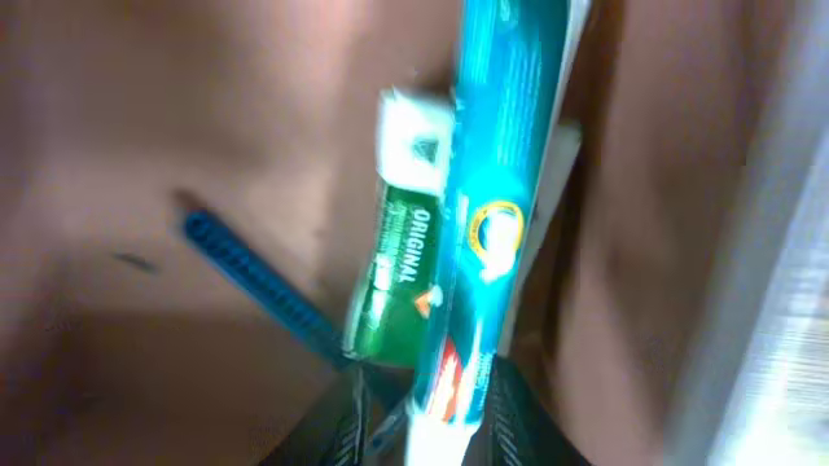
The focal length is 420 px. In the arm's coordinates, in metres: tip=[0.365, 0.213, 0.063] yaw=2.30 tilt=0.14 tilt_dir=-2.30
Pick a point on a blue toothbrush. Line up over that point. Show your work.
Blue toothbrush: pixel (259, 280)
Going straight down, the gripper lands at: (412, 305)
Offset right in the picture: about -0.057 m
Offset up in the picture: about -0.003 m
Picture right, in the arm's axes = (cos(yaw), sin(yaw)) = (cos(2.30), sin(2.30)) = (-0.666, 0.746)
Picture up, in the arm's axes = (-sin(yaw), cos(yaw)) = (-0.746, -0.666)
Move = offset right * picture right + offset up * picture up = -0.057 * (-0.666, 0.746) + (-0.003) * (-0.746, -0.666) = (0.040, -0.041) m
Goal = tip + move = (0.365, 0.213) + (0.040, -0.041) = (0.405, 0.172) m
Length of the move = sqrt(0.040^2 + (-0.041)^2) = 0.057 m
Already lined up (within 0.02 m)? 0.057 >= 0.02, so no
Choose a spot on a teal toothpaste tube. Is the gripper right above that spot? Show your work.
Teal toothpaste tube: pixel (486, 193)
Going straight down, the gripper lands at: (412, 305)
Offset right in the picture: about 0.017 m
Offset up in the picture: about 0.042 m
Picture right, in the arm's axes = (cos(yaw), sin(yaw)) = (cos(2.30), sin(2.30)) = (-0.666, 0.746)
Picture up, in the arm's axes = (-sin(yaw), cos(yaw)) = (-0.746, -0.666)
Move = offset right * picture right + offset up * picture up = 0.017 * (-0.666, 0.746) + 0.042 * (-0.746, -0.666) = (-0.043, -0.015) m
Goal = tip + move = (0.365, 0.213) + (-0.043, -0.015) = (0.322, 0.198) m
Length of the move = sqrt((-0.043)^2 + (-0.015)^2) = 0.046 m
Lined up (within 0.02 m)? 0.046 >= 0.02, so no
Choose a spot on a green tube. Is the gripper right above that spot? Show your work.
Green tube: pixel (402, 272)
Going straight down, the gripper lands at: (412, 305)
Offset right in the picture: about -0.003 m
Offset up in the picture: about 0.012 m
Picture right, in the arm's axes = (cos(yaw), sin(yaw)) = (cos(2.30), sin(2.30)) = (-0.666, 0.746)
Picture up, in the arm's axes = (-sin(yaw), cos(yaw)) = (-0.746, -0.666)
Move = offset right * picture right + offset up * picture up = -0.003 * (-0.666, 0.746) + 0.012 * (-0.746, -0.666) = (-0.007, -0.010) m
Goal = tip + move = (0.365, 0.213) + (-0.007, -0.010) = (0.358, 0.203) m
Length of the move = sqrt((-0.007)^2 + (-0.010)^2) = 0.012 m
Lined up (within 0.02 m)? 0.012 < 0.02, so yes
